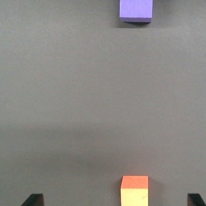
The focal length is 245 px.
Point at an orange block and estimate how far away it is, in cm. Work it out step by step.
Position in the image: (134, 194)
Edge pixels: (120, 194), (148, 194)
Size in the image = 148 − 120 = 28 px
Real size ≈ 6.2 cm
Distance = focal length × real size / size in the image = 245 × 6.2 / 28 = 54.2 cm
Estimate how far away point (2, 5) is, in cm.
52.9
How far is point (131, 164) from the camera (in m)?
0.590
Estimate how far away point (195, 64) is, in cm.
52.9
